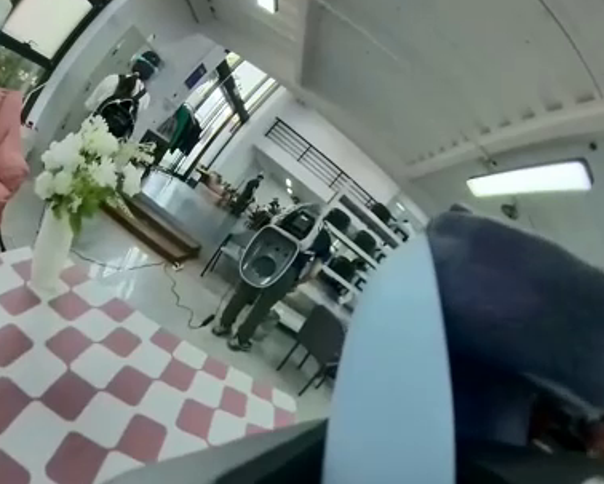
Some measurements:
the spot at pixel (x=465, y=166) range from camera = 239 centimeters
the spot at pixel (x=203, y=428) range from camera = 36 centimeters
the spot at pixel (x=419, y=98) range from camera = 218 centimeters
